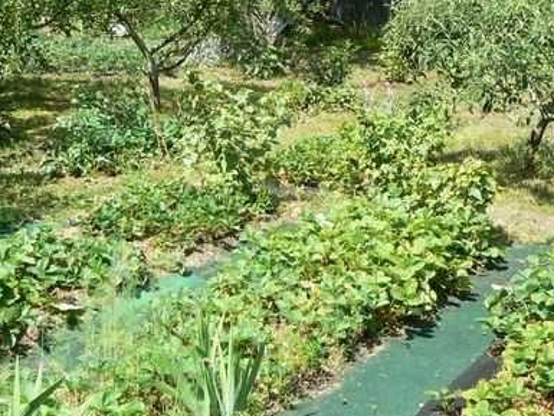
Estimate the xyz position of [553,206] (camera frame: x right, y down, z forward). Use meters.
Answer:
(3.12, -0.02, 9.98)

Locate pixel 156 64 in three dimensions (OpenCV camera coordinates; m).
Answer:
(-1.85, -2.20, 13.59)

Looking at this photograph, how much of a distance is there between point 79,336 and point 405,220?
3.04 m

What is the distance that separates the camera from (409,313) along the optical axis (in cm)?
712

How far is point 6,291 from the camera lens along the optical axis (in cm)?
672

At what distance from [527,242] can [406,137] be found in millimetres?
1886

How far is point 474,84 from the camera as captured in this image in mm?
9947

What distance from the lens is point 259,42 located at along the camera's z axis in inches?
707

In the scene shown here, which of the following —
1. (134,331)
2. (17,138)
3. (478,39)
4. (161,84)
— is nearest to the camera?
(134,331)

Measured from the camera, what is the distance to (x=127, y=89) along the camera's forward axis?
13.7 m

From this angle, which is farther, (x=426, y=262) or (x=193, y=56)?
(x=193, y=56)

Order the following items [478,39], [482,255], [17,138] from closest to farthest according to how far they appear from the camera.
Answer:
1. [482,255]
2. [478,39]
3. [17,138]

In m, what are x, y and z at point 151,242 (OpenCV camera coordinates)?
(-1.22, 0.34, 8.73)

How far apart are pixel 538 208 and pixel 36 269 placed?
5.61 m

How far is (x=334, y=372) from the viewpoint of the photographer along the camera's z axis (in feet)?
21.0

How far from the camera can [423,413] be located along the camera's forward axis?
5529 millimetres

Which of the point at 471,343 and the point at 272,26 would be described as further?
the point at 272,26

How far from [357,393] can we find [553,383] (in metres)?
1.39

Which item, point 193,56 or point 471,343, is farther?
point 193,56

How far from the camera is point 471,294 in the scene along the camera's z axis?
7.86 m

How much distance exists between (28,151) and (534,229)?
683 cm

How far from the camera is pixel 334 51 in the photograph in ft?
56.3

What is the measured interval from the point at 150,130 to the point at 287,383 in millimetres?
6685
